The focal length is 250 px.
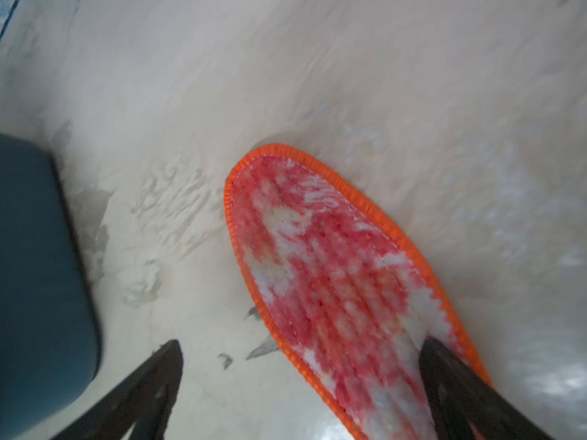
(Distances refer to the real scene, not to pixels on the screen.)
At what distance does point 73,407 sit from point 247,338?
199mm

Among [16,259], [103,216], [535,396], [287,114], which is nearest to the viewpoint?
[535,396]

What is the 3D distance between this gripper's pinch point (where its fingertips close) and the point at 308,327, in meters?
0.025

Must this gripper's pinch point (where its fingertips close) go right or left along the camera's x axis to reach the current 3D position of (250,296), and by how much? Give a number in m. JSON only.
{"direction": "left", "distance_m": 0.028}

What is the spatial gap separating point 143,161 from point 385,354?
0.623 ft

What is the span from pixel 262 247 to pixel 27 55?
34.7 cm

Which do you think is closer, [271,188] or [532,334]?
[532,334]

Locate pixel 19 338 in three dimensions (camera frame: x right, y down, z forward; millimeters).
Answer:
(-165, 67, 155)

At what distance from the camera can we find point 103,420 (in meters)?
0.063

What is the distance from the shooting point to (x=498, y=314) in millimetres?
89

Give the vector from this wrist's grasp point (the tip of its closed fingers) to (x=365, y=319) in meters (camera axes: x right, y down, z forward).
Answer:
(0.028, -0.009, 0.012)

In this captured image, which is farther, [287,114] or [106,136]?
[106,136]

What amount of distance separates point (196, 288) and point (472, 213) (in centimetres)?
15.1

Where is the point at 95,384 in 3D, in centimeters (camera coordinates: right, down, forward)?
(-15.7, 12.2, 20.3)

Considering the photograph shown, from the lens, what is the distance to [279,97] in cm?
13.3

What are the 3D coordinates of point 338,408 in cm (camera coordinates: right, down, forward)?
(2.1, 8.0, 11.3)

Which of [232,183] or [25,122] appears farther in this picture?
[25,122]

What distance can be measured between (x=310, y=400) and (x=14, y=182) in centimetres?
25.2

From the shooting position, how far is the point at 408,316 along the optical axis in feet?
0.324

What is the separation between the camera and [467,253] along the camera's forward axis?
0.307 ft

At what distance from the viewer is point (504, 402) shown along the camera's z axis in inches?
2.51

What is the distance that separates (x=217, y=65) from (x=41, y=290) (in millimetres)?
183

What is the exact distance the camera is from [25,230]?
0.598 feet

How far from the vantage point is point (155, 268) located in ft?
0.571

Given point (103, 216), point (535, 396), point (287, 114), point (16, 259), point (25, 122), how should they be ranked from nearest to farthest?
1. point (535, 396)
2. point (287, 114)
3. point (16, 259)
4. point (103, 216)
5. point (25, 122)

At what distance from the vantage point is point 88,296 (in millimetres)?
208

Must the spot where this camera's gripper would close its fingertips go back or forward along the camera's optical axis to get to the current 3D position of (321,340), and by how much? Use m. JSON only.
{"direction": "forward", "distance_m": 0.022}
